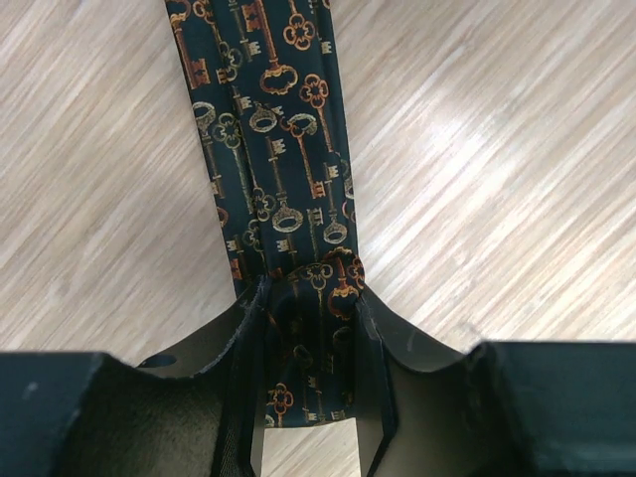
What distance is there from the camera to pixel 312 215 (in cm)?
13.9

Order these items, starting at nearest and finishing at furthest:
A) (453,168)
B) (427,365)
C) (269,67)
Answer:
(427,365) → (269,67) → (453,168)

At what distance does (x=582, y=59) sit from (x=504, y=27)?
0.109ft

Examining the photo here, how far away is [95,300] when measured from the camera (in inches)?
5.89

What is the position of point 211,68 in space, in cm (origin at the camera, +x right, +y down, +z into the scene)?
(-3.6, -5.8, 13.1)

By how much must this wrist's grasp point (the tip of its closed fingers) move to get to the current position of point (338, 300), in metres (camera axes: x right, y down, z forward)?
(0.009, 0.000, -0.029)

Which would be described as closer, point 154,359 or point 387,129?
point 154,359

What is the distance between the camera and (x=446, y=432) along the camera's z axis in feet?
0.17

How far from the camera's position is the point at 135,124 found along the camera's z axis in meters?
0.14

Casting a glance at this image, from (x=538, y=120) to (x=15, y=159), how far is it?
194mm

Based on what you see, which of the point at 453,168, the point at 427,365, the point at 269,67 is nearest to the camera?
the point at 427,365

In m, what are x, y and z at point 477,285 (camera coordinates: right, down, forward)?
(0.065, 0.019, 0.160)

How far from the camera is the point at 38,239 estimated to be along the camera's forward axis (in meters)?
0.14

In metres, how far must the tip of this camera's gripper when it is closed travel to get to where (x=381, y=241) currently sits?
0.03

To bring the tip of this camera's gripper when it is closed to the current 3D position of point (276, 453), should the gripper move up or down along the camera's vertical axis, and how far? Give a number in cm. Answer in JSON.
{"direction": "down", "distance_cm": 7.4}

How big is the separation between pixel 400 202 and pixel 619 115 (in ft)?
0.30

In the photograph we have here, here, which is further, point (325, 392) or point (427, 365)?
point (325, 392)

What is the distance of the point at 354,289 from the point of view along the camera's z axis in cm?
12.3

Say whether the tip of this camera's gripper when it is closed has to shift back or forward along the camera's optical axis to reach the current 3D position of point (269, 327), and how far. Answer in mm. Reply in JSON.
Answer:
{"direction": "back", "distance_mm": 22}

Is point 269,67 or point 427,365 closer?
point 427,365

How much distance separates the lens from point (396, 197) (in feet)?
0.49

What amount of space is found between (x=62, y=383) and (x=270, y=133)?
11.2 cm

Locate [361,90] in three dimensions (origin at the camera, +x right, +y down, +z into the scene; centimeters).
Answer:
(1.5, -5.5, 14.2)

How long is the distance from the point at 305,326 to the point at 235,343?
0.04 metres

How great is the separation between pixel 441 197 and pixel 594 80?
2.86 inches

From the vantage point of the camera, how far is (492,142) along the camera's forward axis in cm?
14.9

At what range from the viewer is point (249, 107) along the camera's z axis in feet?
0.43
